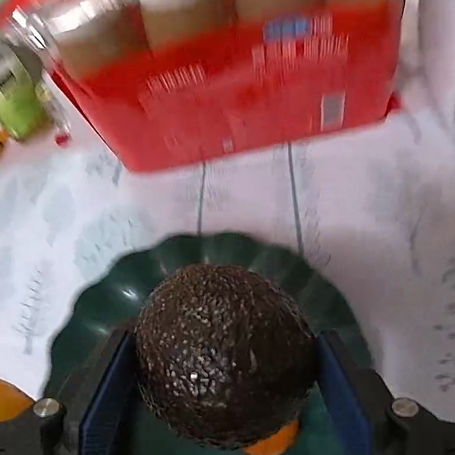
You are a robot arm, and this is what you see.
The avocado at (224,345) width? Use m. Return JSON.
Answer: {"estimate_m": 0.059}
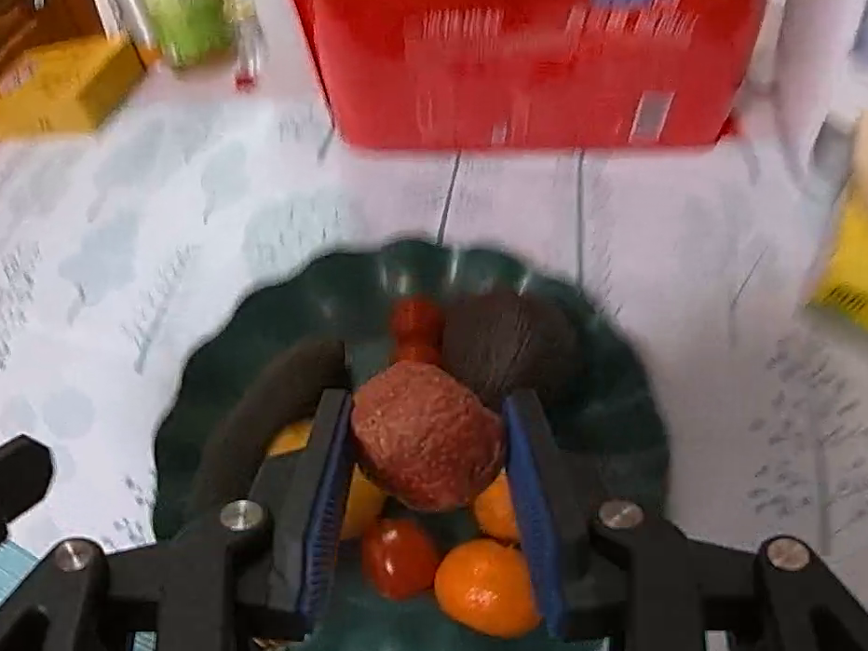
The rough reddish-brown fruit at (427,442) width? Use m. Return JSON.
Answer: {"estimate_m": 0.033}
